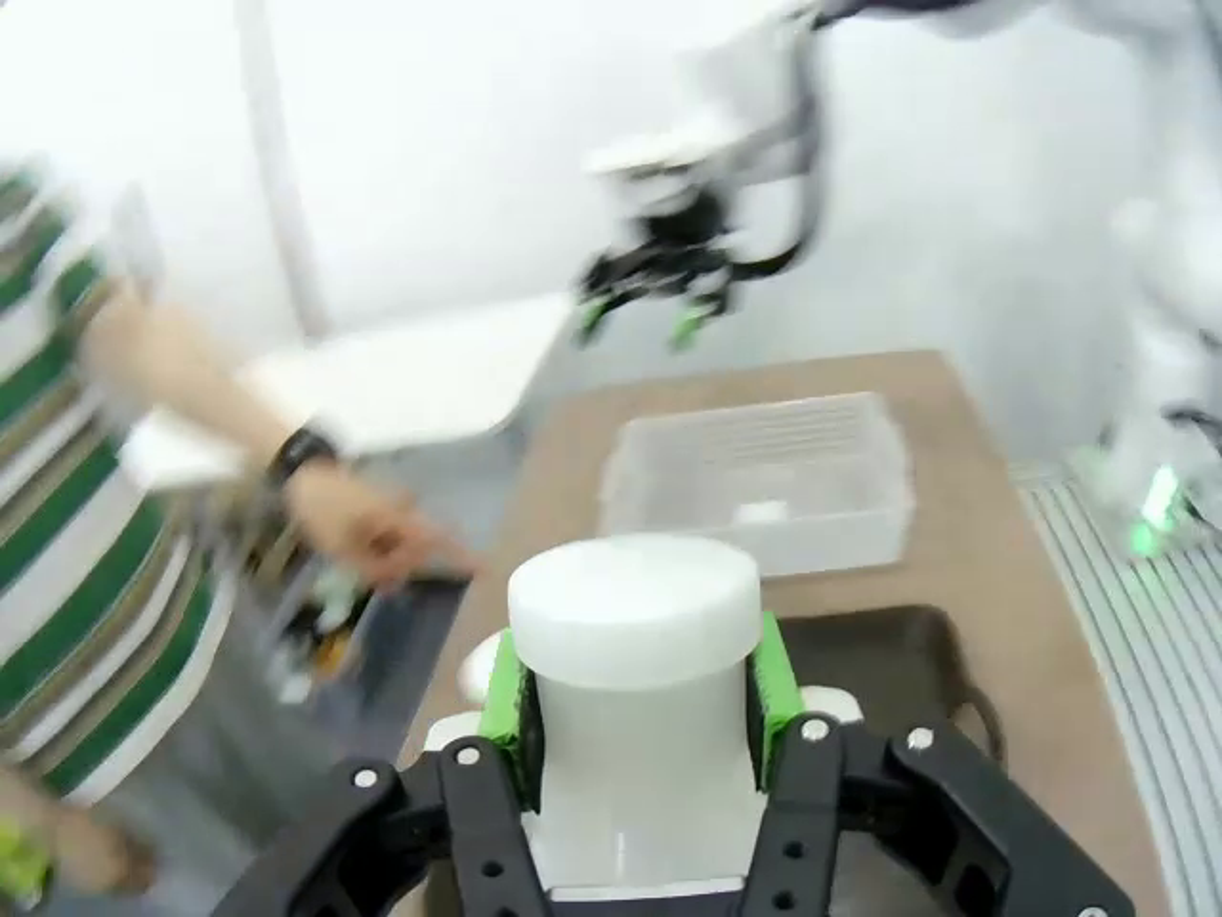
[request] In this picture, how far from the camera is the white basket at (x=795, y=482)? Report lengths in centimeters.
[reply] Depth: 74.8 centimeters.
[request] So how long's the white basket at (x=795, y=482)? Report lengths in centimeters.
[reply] Looks like 29.6 centimeters.
